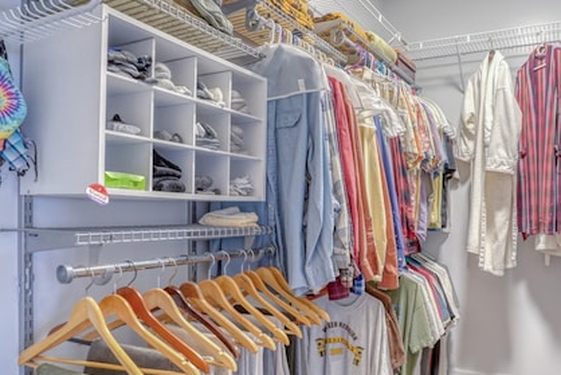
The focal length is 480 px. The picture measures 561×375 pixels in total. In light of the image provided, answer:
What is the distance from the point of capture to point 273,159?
1832 mm

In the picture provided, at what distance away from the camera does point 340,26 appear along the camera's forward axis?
7.79ft

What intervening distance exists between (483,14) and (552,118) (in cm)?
98

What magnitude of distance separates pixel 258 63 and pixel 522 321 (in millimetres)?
2483

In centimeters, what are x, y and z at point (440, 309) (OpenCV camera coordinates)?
(93, 71, 265)

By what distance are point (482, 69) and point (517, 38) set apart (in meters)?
0.39

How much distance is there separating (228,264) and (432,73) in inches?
92.2

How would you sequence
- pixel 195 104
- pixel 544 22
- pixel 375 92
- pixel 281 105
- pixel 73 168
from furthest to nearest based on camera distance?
pixel 544 22 > pixel 375 92 > pixel 281 105 > pixel 195 104 > pixel 73 168

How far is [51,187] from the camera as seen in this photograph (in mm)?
1299

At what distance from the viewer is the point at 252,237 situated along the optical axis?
180cm

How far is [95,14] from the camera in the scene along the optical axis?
1.22 metres

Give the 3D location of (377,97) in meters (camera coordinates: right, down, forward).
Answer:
(0.44, -0.40, 2.11)

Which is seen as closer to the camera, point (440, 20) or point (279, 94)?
point (279, 94)

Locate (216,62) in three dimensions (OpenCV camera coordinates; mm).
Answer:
(-202, -404, 1603)

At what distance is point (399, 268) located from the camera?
6.79ft

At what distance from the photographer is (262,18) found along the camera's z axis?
6.08 feet

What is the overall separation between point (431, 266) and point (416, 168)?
2.46 ft

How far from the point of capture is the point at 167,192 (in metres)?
1.40

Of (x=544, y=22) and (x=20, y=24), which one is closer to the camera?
(x=20, y=24)

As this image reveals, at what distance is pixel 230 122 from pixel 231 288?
1.88ft

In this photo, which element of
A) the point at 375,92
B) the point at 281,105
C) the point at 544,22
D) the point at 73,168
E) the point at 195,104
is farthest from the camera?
the point at 544,22

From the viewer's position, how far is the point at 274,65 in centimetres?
186

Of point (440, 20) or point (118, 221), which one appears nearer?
point (118, 221)
